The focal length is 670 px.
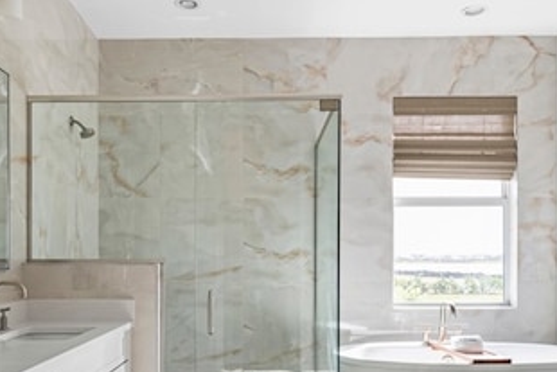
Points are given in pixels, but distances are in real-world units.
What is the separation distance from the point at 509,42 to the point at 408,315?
1.94 m

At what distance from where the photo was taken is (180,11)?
4.14 meters

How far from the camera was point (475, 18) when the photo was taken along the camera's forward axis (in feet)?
14.2

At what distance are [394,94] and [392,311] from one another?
4.76 feet

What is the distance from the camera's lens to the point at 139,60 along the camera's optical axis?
4625mm

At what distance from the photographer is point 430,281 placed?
4.59 metres

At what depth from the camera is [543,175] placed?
461cm

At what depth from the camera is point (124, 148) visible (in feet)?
11.2

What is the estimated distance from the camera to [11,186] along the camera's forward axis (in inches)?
118

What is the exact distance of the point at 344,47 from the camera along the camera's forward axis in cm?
464

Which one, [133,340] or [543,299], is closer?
[133,340]

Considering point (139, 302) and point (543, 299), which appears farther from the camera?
point (543, 299)

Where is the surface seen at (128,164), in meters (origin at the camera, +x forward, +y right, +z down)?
(3.41, -0.76, -0.10)

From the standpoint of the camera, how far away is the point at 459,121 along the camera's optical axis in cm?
466

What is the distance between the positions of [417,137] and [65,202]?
2384mm

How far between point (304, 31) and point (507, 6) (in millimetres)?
1227

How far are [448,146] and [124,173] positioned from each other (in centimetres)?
229

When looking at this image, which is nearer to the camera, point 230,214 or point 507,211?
point 230,214

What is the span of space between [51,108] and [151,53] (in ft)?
4.61

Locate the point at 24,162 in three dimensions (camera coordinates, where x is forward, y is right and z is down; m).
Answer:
(3.16, -1.20, -0.11)

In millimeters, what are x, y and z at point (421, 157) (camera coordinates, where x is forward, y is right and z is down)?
(4610, 956, -182)
